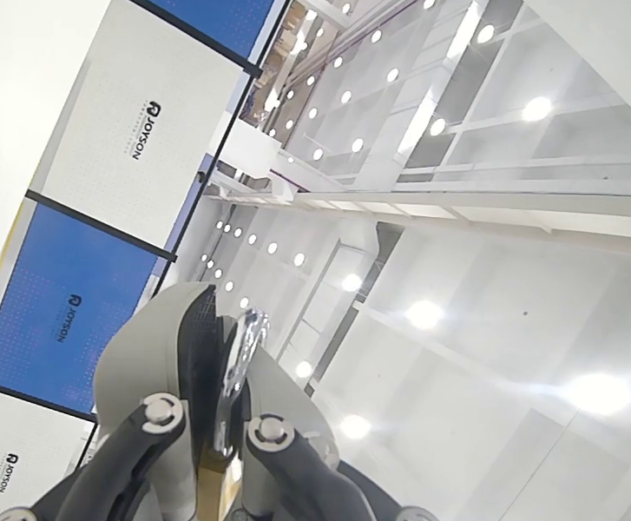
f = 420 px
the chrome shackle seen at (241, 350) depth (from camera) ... 0.1 m
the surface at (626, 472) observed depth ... 4.3 m
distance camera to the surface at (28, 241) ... 2.7 m
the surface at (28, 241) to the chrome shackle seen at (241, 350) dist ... 3.3 m
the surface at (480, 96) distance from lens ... 5.8 m
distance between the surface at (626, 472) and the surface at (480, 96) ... 4.4 m
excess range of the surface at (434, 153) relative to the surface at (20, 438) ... 3.2 m
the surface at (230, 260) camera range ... 7.9 m
